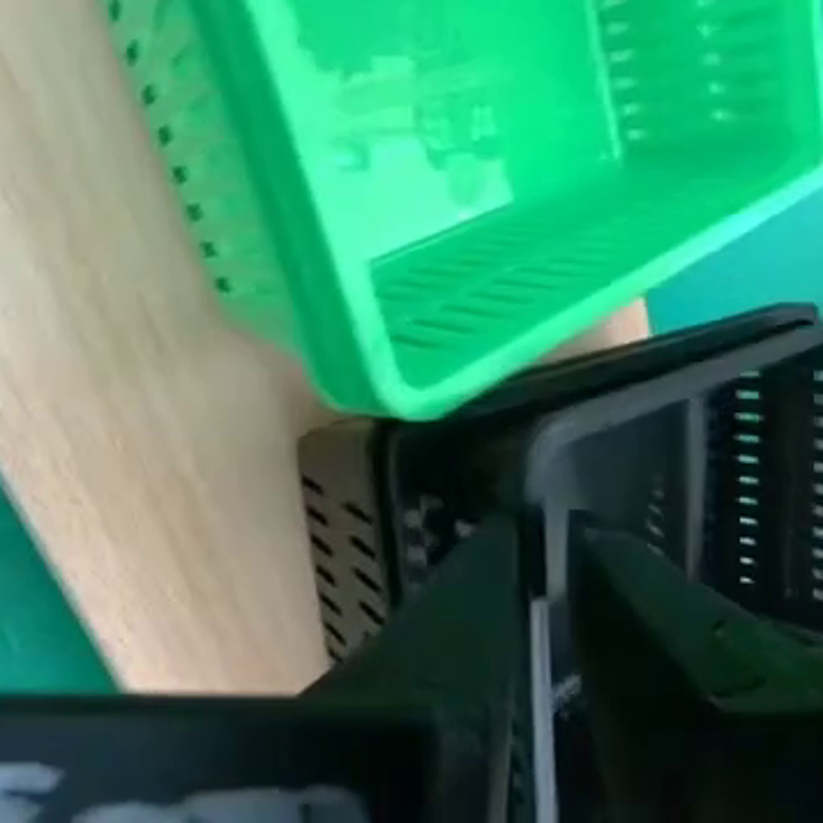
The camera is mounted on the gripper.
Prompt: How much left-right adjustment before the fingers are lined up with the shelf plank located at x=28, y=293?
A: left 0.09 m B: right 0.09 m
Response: A

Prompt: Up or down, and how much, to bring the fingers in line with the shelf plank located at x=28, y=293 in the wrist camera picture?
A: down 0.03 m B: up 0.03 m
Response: B

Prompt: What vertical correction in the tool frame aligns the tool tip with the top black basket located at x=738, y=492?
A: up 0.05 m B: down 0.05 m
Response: B

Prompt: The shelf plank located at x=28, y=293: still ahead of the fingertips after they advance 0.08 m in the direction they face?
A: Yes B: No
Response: B

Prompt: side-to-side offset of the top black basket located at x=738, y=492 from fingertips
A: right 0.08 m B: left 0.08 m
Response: A

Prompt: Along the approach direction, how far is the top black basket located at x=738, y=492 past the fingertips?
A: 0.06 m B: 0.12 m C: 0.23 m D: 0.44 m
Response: B

